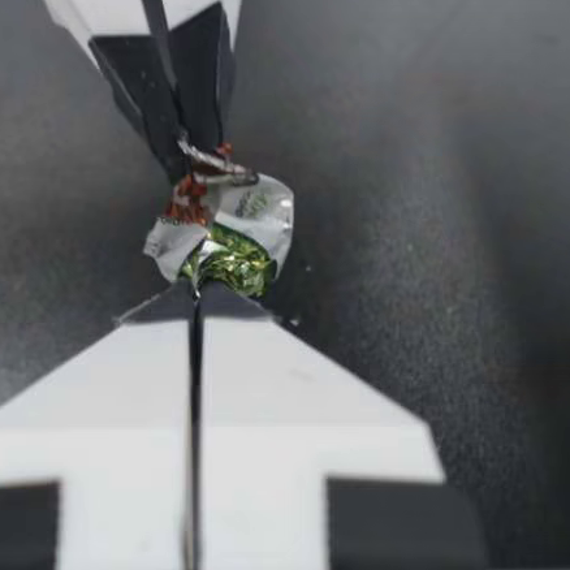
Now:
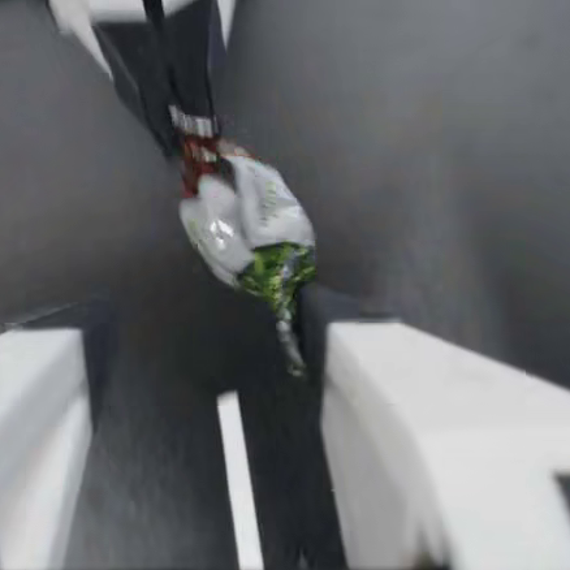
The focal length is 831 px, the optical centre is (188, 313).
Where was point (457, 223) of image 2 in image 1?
[452, 170]
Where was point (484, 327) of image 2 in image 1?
[477, 280]
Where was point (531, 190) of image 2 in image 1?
[529, 135]
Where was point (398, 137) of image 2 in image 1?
[393, 77]
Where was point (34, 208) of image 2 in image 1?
[15, 152]
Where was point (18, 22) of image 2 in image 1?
out of view
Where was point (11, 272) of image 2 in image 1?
out of view
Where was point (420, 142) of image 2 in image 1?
[416, 83]
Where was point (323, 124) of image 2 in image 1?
[315, 62]
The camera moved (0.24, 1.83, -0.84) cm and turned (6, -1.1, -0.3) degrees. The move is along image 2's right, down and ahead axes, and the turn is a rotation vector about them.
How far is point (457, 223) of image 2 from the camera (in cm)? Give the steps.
Match in image 1: (452, 170)
Lens distortion: small
Corrected for the turn = (452, 170) rotated by (-6, 1.1, 0.3) degrees = (467, 259)
Disparity in y = 259 − 223 = 36 px
Pixels from centre = 259 − 313 = -54 px
Depth = (focal length × move down − pixels from centre × move ahead) / disparity = (831 × 1.83 − (-54) × (-0.84)) / 36 = (1520.73 − 45.36) / 36 = 1475.37 / 36 = 41.0 cm
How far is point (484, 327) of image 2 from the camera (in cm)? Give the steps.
Match in image 1: (477, 280)
Lens distortion: small
Corrected for the turn = (477, 280) rotated by (-6, 1.1, 0.3) degrees = (495, 369)
Disparity in y = 369 − 327 = 42 px
Pixels from centre = 369 − 313 = 56 px
Depth = (focal length × move down − pixels from centre × move ahead) / disparity = (831 × 1.83 − 56 × (-0.84)) / 42 = (1520.73 − (-47.04)) / 42 = 1567.77 / 42 = 37.3 cm
